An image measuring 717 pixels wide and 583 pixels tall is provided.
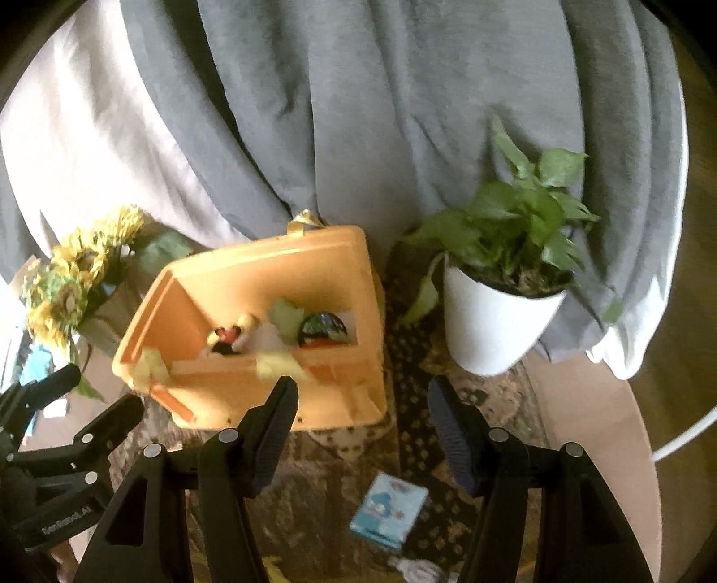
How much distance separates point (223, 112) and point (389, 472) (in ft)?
1.489

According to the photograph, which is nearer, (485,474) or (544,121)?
(485,474)

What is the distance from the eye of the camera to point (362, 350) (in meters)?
0.201

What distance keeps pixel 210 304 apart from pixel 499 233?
0.389 m

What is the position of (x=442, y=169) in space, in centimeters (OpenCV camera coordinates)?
(10.8, -18.8, 33.1)

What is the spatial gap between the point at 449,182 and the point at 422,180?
0.134ft

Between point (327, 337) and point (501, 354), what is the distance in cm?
20.1

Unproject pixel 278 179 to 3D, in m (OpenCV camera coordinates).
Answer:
(-0.108, -0.166, 0.317)

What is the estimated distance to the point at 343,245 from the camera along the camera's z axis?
0.329m

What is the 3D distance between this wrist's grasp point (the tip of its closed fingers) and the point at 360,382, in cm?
9.3

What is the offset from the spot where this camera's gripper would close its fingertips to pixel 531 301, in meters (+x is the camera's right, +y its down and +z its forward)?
(0.143, -0.043, 0.075)

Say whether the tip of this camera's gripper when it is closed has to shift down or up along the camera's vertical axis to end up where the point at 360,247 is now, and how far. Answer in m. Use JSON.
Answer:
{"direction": "up", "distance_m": 0.102}

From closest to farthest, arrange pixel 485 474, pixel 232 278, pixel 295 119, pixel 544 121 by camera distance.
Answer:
pixel 485 474 < pixel 544 121 < pixel 295 119 < pixel 232 278

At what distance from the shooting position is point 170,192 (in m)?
0.328

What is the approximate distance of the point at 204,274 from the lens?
33.7 cm

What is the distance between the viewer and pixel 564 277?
209 mm

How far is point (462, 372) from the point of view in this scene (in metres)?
0.333

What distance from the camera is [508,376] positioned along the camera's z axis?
31.9cm

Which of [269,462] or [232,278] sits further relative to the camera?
[232,278]

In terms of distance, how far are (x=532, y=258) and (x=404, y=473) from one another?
10.21 inches

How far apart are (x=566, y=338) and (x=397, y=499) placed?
29.0 centimetres

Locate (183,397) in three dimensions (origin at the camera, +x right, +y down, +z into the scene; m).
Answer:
(-0.211, 0.105, 0.263)

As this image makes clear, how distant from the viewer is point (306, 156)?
29.7 centimetres

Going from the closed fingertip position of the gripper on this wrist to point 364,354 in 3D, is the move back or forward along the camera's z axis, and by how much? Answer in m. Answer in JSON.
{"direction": "forward", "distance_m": 0.070}

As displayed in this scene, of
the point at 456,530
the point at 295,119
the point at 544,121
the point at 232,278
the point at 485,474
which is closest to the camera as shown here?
the point at 485,474

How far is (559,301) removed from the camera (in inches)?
8.48

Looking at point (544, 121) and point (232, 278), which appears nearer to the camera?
point (544, 121)
